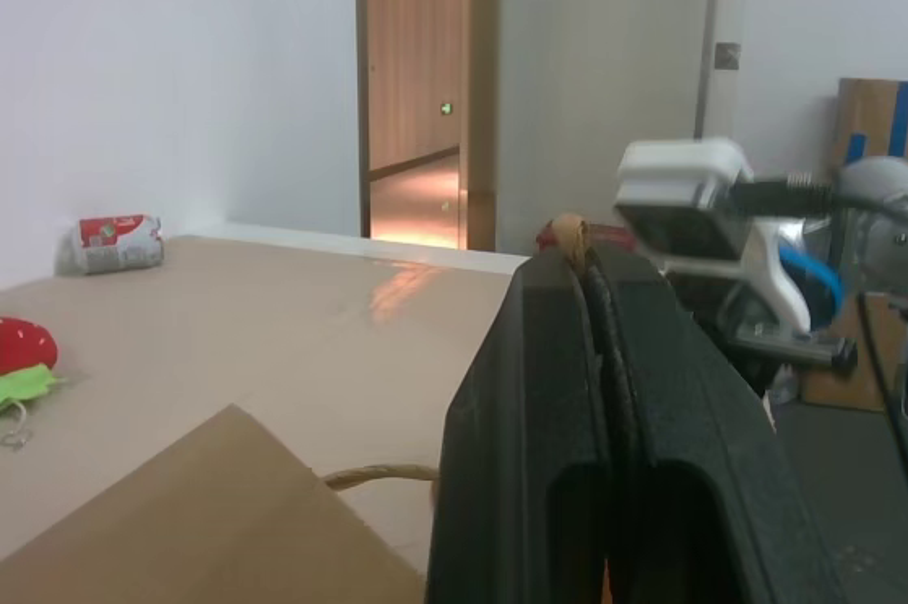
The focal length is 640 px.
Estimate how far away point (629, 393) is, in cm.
6.1
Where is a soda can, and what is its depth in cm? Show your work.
Pixel: (124, 242)
Opposite edges: (115, 217), (120, 269)
Size in the image = sqrt((120 - 115)^2 + (269 - 217)^2) = 52 px
True size ≈ 6.2 cm
Depth = focal length * true size / size in the image = 640 * 6.2 / 52 = 76.3 cm
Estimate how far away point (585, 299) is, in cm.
7.6
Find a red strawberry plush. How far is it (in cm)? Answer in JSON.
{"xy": [26, 343], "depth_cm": 47.5}
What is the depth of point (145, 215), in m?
0.843
